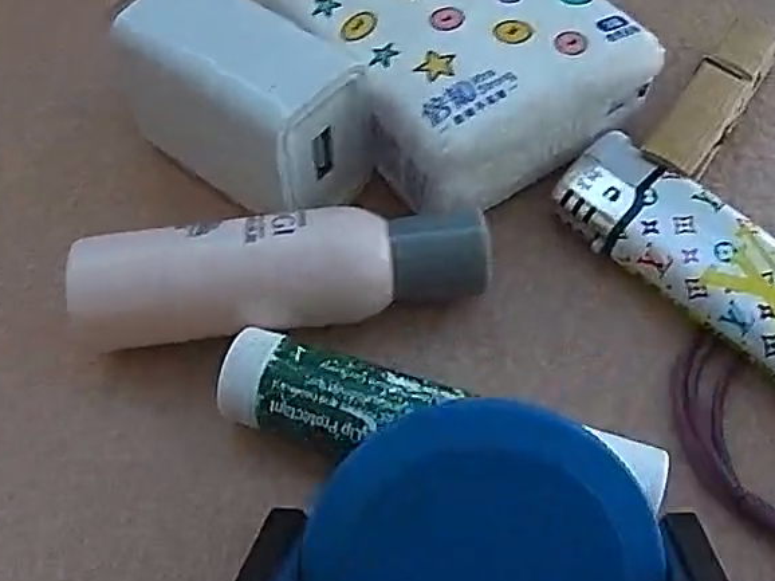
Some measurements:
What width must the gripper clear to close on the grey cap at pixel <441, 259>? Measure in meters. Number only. 0.017
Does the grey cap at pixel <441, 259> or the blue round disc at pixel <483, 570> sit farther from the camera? grey cap
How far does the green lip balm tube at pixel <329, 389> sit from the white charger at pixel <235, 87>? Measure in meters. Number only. 0.056
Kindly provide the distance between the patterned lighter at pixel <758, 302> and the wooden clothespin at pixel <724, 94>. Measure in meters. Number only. 0.059
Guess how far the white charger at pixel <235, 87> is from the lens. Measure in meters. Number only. 0.136
